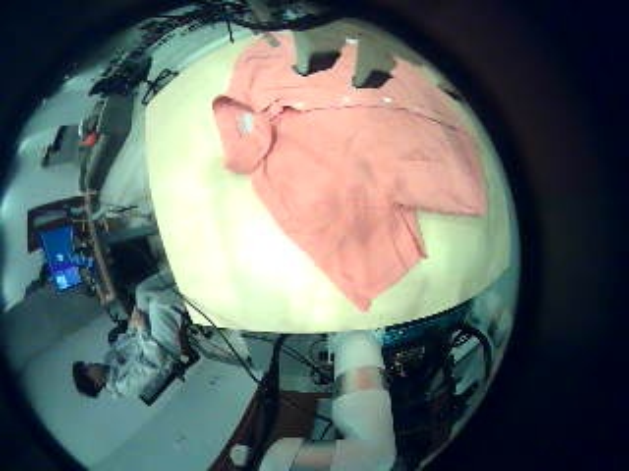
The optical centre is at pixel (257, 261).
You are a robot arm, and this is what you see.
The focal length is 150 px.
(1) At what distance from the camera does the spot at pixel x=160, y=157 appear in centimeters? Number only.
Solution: 28.2
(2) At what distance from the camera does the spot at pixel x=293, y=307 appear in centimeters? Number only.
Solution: 26.3
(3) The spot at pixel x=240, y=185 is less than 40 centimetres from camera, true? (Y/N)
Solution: Y
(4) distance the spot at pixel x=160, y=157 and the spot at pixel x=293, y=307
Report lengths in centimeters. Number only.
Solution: 47.4
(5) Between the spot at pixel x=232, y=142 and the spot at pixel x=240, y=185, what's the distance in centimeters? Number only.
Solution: 8.1
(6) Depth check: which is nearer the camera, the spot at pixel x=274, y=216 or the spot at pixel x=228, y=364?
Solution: spot at pixel x=274, y=216
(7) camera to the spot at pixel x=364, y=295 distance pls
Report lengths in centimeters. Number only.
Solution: 20.3
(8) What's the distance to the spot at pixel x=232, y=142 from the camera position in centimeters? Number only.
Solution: 20.7
